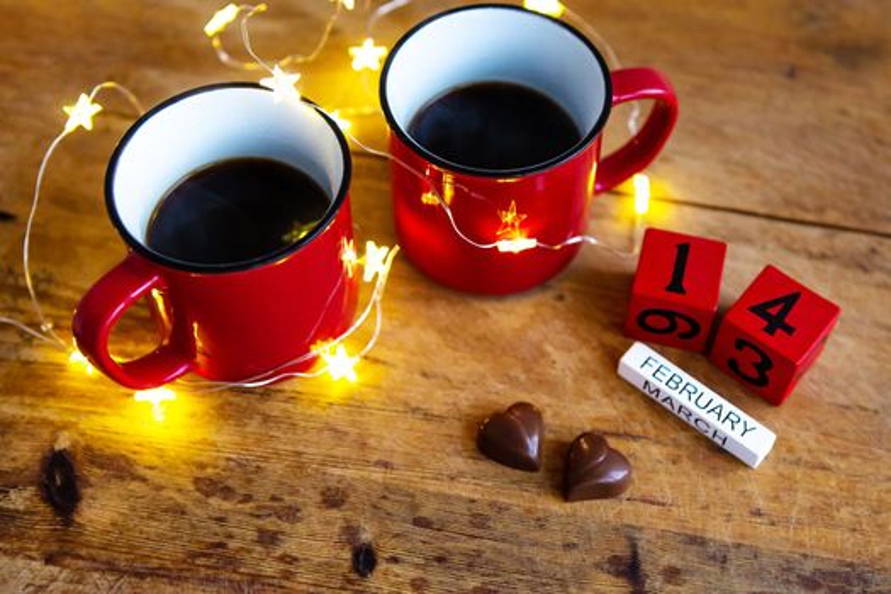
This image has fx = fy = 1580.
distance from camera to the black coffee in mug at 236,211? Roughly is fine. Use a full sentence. Relative to the camera, the black coffee in mug at 236,211 sits at a depth of 0.60 metres.
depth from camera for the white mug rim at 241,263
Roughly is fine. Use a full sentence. The z-distance from the camera to the white mug rim at 241,263 is 0.54 metres.
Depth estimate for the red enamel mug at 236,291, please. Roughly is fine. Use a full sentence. The red enamel mug at 236,291 is at a depth of 0.55 metres.
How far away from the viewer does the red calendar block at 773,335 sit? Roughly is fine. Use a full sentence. The distance from the camera to the red calendar block at 773,335 is 0.59 metres.
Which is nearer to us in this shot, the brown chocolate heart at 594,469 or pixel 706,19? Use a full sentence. Of pixel 706,19 and the brown chocolate heart at 594,469, the one nearer the lens is the brown chocolate heart at 594,469.
